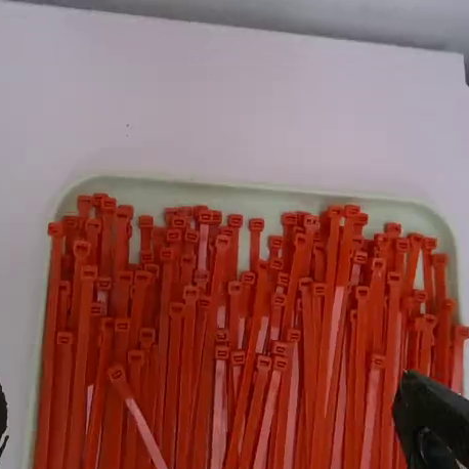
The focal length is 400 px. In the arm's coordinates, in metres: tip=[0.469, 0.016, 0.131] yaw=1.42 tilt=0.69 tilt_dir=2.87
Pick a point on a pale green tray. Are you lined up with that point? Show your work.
Pale green tray: pixel (79, 196)
Going straight down, the gripper lands at: (177, 363)
Error right in the image ≈ -0.062 m
Error up in the image ≈ 0.101 m
Image right, in the arm's axes = (cos(yaw), sin(yaw)) = (cos(1.42), sin(1.42)) = (0.150, 0.989)
Image up, in the arm's axes = (-sin(yaw), cos(yaw)) = (-0.989, 0.150)
Move = error right × image right + error up × image up = -0.062 × (0.150, 0.989) + 0.101 × (-0.989, 0.150) = (-0.109, -0.046) m
Goal = tip + move = (0.469, 0.016) + (-0.109, -0.046) = (0.360, -0.030) m
Distance to move = √((-0.109)² + (-0.046)²) = 0.118 m
Lined up (within 0.02 m)? 0.118 ≥ 0.02, so no
